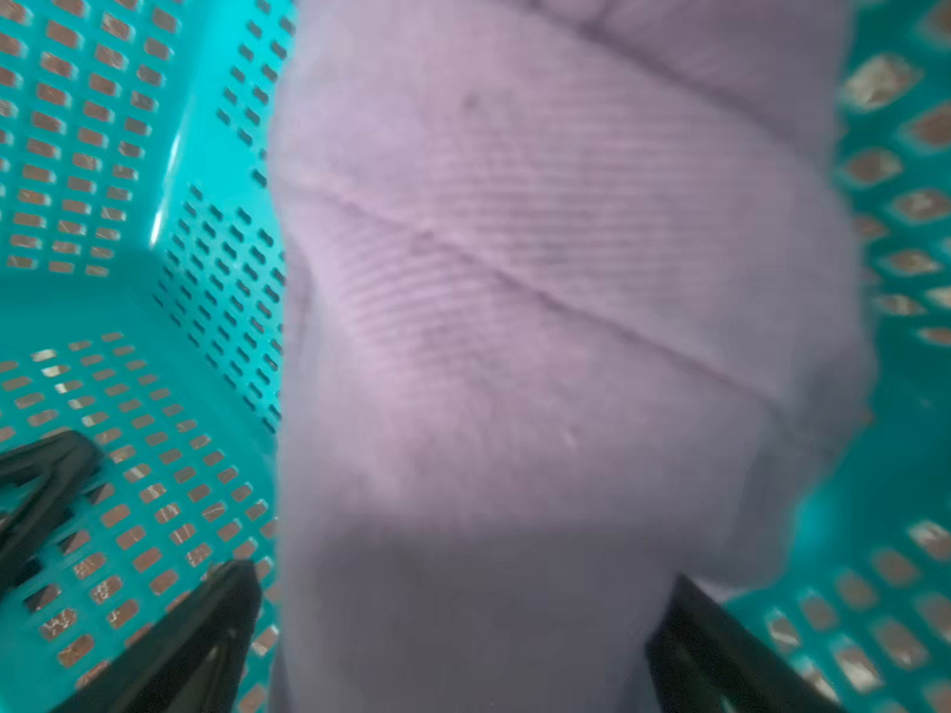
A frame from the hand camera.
- the cloth near (532, 277) relative offset (hand frame): Right by 0.5 inches, then up by 2.8 inches, then back by 0.3 inches
